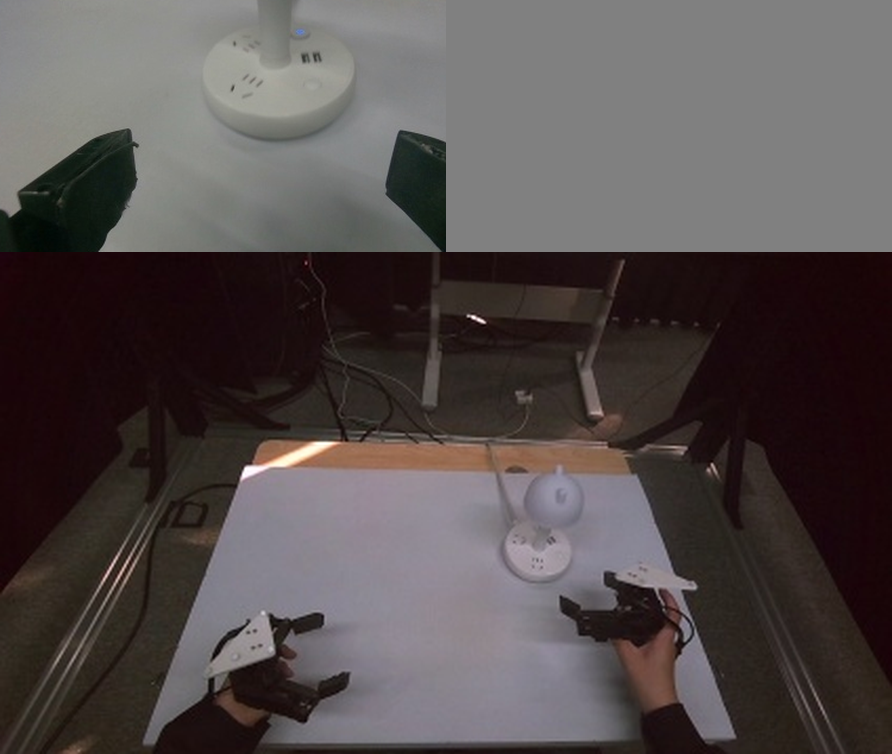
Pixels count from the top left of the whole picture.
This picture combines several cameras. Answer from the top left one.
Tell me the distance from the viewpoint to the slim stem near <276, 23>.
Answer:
About 16.5 cm.
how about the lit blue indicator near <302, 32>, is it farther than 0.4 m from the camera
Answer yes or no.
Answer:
No.
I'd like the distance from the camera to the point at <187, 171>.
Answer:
About 18.0 cm.
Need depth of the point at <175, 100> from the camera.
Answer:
About 22.8 cm.
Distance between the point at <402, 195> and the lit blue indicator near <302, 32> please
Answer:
About 17.0 cm.
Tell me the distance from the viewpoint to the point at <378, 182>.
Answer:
About 15.4 cm.
